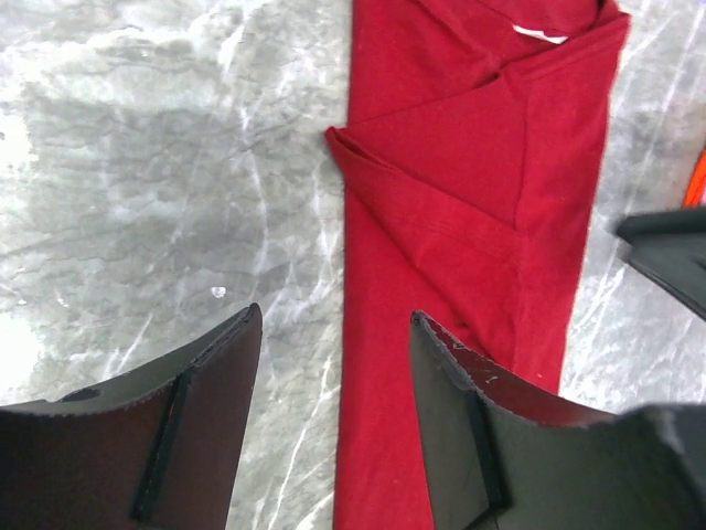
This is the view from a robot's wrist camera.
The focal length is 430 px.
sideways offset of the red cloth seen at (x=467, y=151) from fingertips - Right: 7.9 cm
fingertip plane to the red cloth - 15.7 cm
